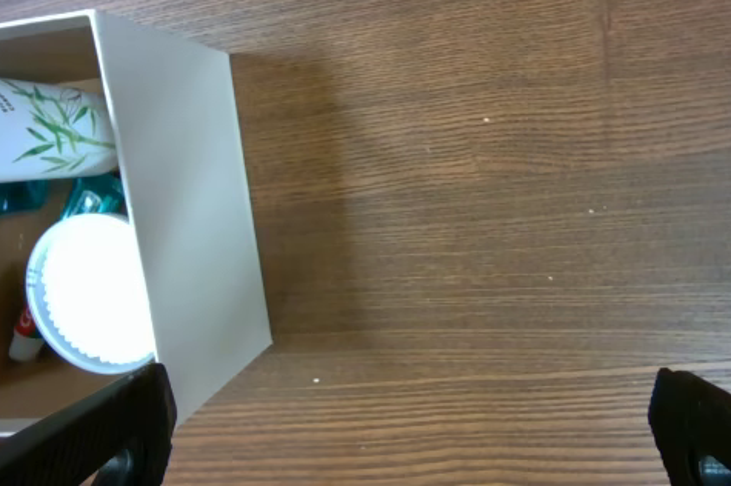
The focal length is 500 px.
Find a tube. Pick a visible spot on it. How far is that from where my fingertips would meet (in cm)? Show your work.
Where the fingertips would meet: at (423, 391), depth ≈ 9.5 cm
Tube: at (14, 126), depth ≈ 22.0 cm
Ahead = object depth − fingertip depth = 22.0 − 9.5 = 12.5 cm
Right of the fingertips ≈ -18.2 cm
Down from the fingertips ≈ -7.1 cm
Total distance = √(ahead² + right² + down²) = √(12.5² + (-18.2)² + (-7.1)²) = 23.2 cm
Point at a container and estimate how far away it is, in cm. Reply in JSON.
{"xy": [183, 196], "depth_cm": 24.4}
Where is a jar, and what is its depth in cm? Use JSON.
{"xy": [91, 294], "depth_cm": 24.4}
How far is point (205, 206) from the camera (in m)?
0.260
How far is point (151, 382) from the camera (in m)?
0.086
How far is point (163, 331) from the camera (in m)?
0.221
